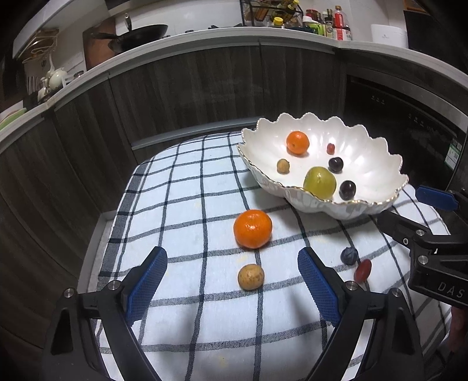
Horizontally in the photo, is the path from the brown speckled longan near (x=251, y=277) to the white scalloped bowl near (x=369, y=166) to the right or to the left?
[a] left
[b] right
b
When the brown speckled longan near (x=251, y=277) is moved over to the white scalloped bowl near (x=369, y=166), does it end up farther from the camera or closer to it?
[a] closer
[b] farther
b
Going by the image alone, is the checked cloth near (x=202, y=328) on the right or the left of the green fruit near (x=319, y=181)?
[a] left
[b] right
a
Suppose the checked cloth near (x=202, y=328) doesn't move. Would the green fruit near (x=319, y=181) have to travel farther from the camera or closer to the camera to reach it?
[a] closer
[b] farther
a
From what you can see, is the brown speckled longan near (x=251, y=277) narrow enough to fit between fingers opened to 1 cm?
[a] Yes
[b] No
b
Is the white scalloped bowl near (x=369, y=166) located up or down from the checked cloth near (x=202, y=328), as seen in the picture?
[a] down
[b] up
b
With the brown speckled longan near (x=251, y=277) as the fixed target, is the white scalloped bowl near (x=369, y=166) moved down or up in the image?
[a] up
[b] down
b
